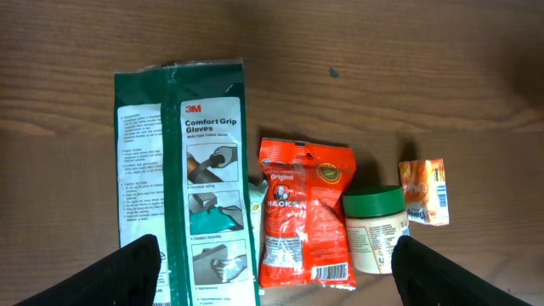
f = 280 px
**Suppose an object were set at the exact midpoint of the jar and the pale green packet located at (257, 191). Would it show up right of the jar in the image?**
No

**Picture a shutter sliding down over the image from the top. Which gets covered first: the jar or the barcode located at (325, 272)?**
The jar

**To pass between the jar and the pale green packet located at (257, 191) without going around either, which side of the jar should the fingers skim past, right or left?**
Left

